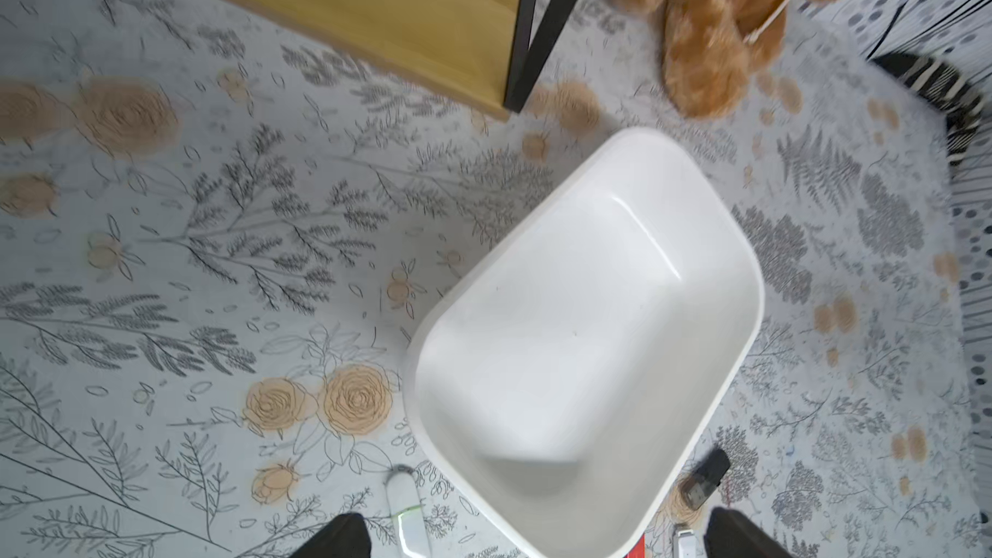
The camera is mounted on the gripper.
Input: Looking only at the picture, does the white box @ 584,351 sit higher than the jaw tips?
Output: Yes.
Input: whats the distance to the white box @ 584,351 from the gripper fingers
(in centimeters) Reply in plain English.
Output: Straight-line range from the fingertips to the white box @ 584,351: 19.2 centimeters.
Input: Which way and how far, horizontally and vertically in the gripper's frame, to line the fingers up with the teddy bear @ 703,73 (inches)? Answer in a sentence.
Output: Aligning the claw with the teddy bear @ 703,73 in the end effector's frame takes 5.9 inches to the right and 4.7 inches up.
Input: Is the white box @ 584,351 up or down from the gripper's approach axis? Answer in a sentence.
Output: To aim directly at the white box @ 584,351, the end effector must shift, in its own frame, down.
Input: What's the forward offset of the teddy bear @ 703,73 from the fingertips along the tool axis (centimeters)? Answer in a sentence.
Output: The approach-axis offset between the TCP and the teddy bear @ 703,73 is 30.0 centimeters.
